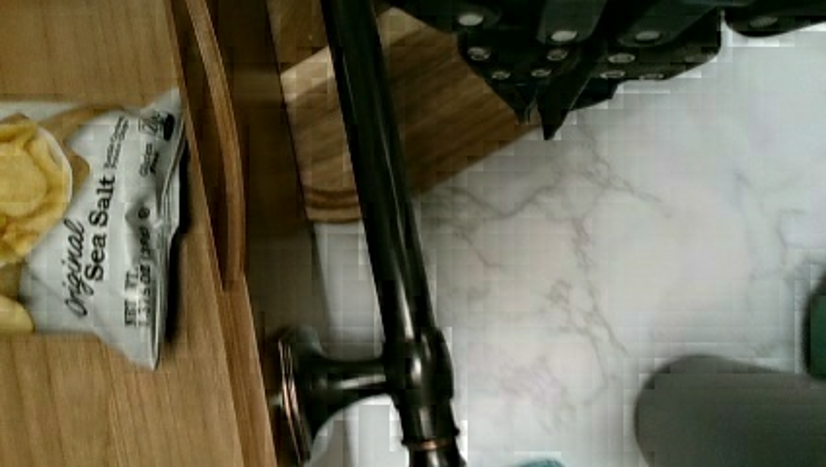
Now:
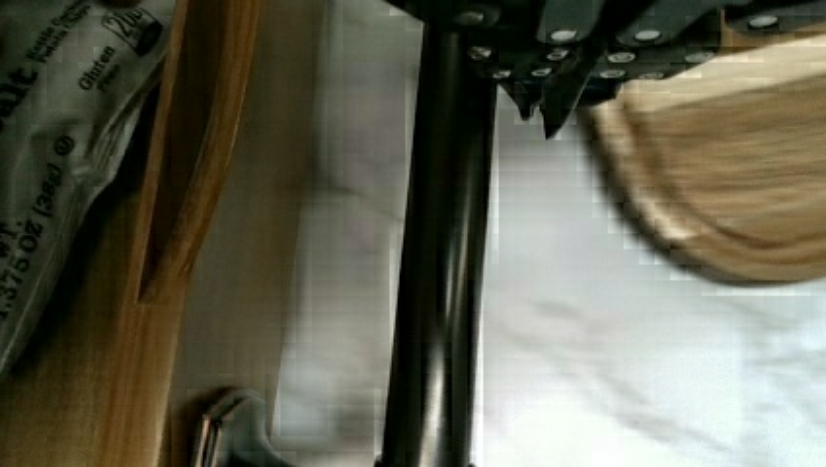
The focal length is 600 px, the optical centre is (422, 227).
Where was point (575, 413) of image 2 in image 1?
hidden
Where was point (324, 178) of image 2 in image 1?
hidden
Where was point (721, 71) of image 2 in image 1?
[293, 79]
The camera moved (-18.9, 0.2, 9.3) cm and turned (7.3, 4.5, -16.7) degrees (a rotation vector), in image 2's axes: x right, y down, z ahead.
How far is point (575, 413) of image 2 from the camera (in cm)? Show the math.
In image 1: hidden, so can't triangulate
Depth by eye ≈ 21.9 cm
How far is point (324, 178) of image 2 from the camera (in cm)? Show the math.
In image 1: hidden, so can't triangulate
Depth by eye ≈ 22.7 cm
